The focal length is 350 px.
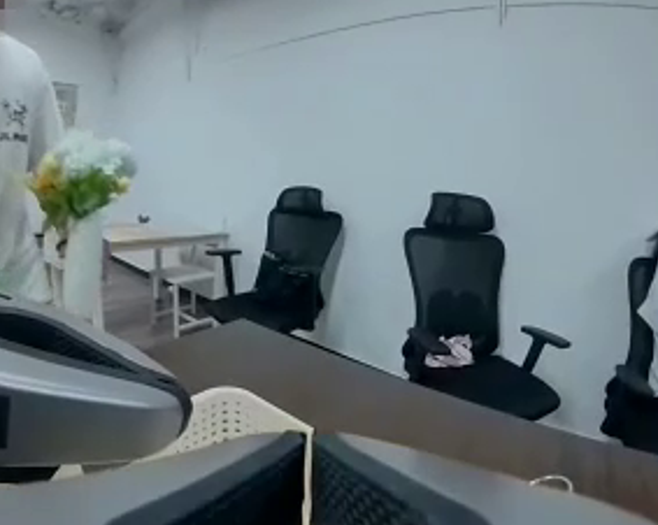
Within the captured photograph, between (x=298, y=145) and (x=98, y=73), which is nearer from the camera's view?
(x=298, y=145)

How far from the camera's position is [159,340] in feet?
7.533

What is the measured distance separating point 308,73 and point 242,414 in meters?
2.313

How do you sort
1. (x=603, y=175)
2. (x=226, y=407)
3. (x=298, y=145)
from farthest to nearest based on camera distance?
(x=298, y=145) > (x=603, y=175) > (x=226, y=407)

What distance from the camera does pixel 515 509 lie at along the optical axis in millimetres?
70

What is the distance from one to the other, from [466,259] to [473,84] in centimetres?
88.8

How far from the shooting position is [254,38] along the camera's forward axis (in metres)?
2.389

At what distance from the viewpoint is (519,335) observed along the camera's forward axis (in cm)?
159.5

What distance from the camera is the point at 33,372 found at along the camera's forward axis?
89mm

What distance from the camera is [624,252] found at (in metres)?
1.290

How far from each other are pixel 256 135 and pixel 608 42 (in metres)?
2.189

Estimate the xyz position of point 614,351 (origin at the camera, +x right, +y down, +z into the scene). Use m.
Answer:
(1.296, 0.403, 1.325)

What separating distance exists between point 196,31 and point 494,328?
3.385 metres

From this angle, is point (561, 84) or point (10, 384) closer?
point (10, 384)

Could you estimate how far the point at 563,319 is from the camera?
1466 mm

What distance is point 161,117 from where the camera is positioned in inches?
125.23

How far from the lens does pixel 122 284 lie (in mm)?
3265

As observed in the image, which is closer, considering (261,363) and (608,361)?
(261,363)

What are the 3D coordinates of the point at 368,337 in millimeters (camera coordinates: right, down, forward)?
(242, 461, 2108)

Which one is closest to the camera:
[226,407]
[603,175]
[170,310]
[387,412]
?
[226,407]

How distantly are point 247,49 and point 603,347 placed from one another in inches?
117.06

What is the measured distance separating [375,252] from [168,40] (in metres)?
3.101

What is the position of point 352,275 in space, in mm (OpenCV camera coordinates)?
(142, 78, 2140)
